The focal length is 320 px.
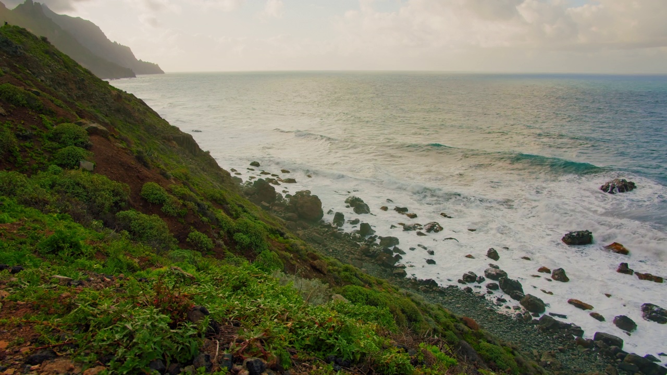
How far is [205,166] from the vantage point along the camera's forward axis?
20.1m

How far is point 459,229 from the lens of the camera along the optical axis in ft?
66.5

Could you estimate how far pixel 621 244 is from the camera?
1838 cm

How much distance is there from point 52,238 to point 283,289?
3835mm

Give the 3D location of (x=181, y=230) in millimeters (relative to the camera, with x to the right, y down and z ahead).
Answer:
(-4472, 1266, 9562)

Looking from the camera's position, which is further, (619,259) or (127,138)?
(619,259)

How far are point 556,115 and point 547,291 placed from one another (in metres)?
53.4

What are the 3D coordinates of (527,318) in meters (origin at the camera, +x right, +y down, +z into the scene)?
(8.38, 5.67, 14.05)

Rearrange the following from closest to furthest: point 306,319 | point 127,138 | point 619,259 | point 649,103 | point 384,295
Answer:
1. point 306,319
2. point 384,295
3. point 127,138
4. point 619,259
5. point 649,103

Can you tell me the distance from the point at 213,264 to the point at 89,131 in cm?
831

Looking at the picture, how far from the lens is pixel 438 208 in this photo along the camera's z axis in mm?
23000

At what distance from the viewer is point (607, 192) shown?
24.6 m

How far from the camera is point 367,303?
967 centimetres

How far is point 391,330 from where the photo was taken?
22.3 ft

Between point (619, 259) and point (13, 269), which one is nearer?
point (13, 269)

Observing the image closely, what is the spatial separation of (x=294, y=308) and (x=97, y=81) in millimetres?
20734

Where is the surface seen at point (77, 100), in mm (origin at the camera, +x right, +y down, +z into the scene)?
(-12370, -4199, 15719)

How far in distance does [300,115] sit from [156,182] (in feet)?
164

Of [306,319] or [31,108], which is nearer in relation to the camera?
[306,319]

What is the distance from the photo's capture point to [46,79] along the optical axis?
49.2 feet

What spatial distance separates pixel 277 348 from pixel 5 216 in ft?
18.8

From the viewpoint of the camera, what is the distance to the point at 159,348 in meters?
3.02

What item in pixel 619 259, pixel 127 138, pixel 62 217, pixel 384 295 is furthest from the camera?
pixel 619 259
